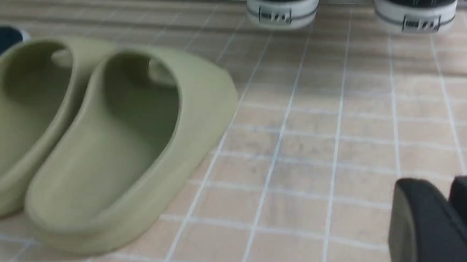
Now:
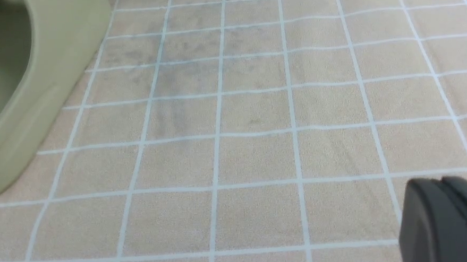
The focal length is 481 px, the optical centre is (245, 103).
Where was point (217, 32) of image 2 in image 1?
[332, 140]
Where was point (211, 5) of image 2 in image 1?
[329, 114]
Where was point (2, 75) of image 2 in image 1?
[141, 141]
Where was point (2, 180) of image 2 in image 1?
[129, 235]
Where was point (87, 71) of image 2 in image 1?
[211, 152]
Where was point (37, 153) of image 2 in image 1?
[160, 216]
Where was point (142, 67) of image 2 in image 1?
[260, 158]
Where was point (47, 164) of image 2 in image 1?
[167, 229]
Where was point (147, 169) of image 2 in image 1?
[257, 255]
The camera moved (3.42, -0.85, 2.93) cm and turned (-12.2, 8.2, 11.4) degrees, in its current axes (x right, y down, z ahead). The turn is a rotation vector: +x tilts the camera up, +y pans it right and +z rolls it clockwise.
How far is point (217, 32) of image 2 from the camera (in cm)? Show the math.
In image 1: (332, 140)
Lens distortion: small
Without the rotation = (332, 140) rotated by (12.2, -8.2, -11.4) degrees = (258, 27)
Parallax in x = 258 - 217 = 41 px
Pixels from centre = 258 - 245 = 13 px
Depth = (focal length * move right - pixels from centre * move ahead) / parallax = (481 * 3.42 - 13 * 2.93) / 41 = (1645.02 - 38.09) / 41 = 1606.93 / 41 = 39.2 cm
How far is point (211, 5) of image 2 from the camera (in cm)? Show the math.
In image 1: (329, 114)
Lens distortion: small
Without the rotation = (329, 114) rotated by (12.2, -8.2, -11.4) degrees = (251, 1)
Parallax in x = 251 - 211 = 40 px
Pixels from centre = 251 - 245 = 6 px
Depth = (focal length * move right - pixels from centre * move ahead) / parallax = (481 * 3.42 - 6 * 2.93) / 40 = (1645.02 - 17.58) / 40 = 1627.44 / 40 = 40.7 cm
